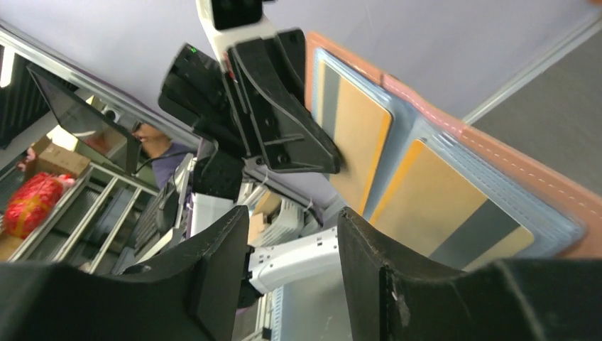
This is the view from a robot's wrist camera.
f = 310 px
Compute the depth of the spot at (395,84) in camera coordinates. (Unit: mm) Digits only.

132

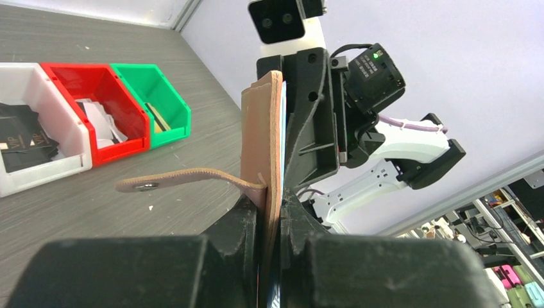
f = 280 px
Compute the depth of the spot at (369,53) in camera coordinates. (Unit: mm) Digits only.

283

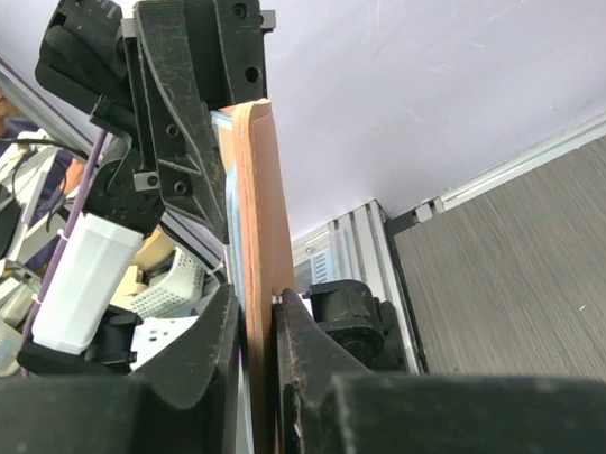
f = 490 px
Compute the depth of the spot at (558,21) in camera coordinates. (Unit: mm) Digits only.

631

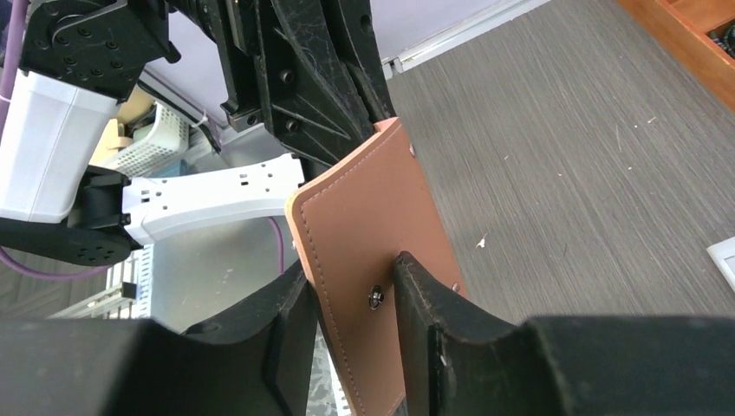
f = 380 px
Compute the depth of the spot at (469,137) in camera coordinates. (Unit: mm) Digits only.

528

